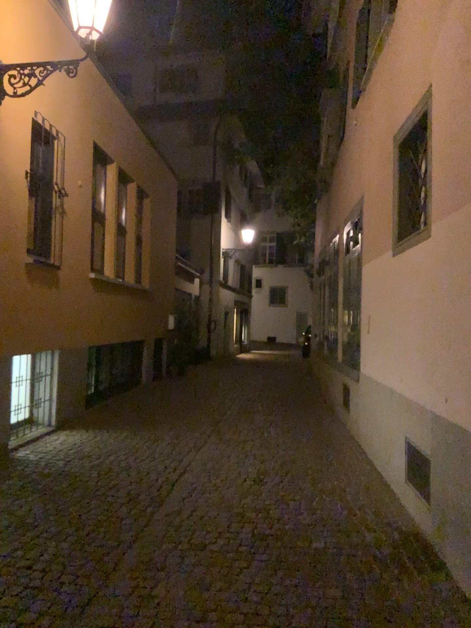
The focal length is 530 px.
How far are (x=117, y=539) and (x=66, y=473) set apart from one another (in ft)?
4.81

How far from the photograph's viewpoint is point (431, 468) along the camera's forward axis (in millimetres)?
3547

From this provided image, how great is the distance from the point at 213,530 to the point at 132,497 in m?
0.91

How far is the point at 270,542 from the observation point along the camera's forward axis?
11.6 feet

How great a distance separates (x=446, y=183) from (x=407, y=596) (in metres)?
2.48

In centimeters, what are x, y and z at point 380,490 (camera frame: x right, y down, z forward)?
(127, 160, 458)

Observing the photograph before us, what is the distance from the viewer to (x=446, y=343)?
10.7 ft

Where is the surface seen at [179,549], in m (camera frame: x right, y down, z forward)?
(-0.36, 1.58, 3.43)

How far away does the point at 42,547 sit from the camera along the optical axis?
3389 mm

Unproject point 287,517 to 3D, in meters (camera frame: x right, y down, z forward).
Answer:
(0.40, 1.59, 3.97)

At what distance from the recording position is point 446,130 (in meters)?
3.43

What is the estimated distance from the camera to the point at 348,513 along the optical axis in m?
4.07

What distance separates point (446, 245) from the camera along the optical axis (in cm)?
332

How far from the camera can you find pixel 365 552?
3391mm

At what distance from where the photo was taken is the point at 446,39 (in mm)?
3396
